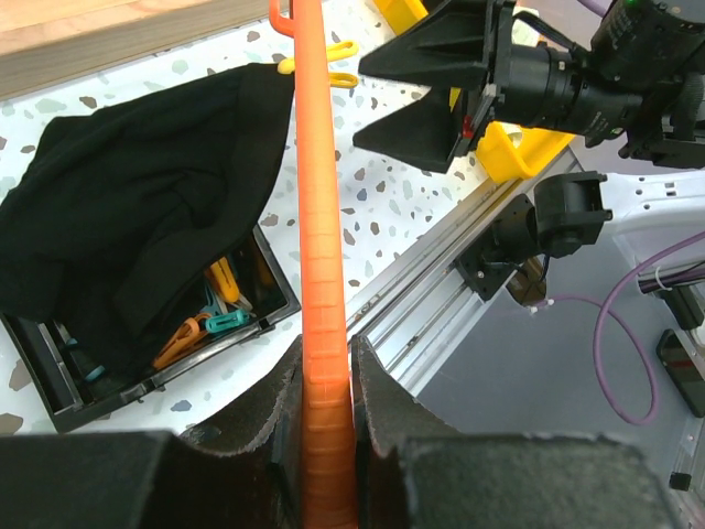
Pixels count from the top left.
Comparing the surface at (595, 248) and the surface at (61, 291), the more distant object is the surface at (595, 248).
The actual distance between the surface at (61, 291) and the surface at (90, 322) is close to 3 centimeters.
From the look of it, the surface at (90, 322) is 31 centimeters from the camera.
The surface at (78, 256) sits 28 centimeters from the camera.
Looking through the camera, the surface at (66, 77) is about 37 centimeters away.
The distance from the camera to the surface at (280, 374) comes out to 10 centimeters.
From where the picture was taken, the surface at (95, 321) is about 31 centimeters away.
